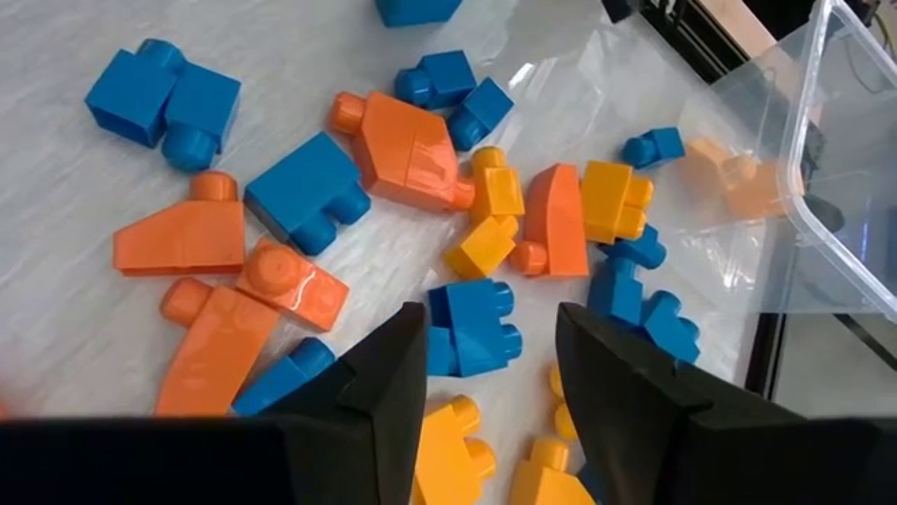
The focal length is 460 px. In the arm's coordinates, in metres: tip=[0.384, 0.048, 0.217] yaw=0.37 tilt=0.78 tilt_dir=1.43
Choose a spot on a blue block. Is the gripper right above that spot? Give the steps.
Blue block: at (470, 330)
Where the gripper would land: (318, 371)
Error right in the picture ≈ 0.094 m
Error up in the picture ≈ 0.028 m
Picture right, in the arm's axes = (cos(yaw), sin(yaw)) = (cos(0.37), sin(0.37)) = (0.932, 0.362)
Picture up, in the arm's axes = (-sin(yaw), cos(yaw)) = (-0.362, 0.932)
Move = error right · picture right + error up · picture up = 0.094 · (0.932, 0.362) + 0.028 · (-0.362, 0.932) = (0.077, 0.060) m
New position = tip + move = (0.384, 0.048) + (0.077, 0.060) = (0.461, 0.108) m
Length of the move = √(0.077² + 0.060²) = 0.098 m
Lined up (within 0.02 m)? 0.098 ≥ 0.02, so no
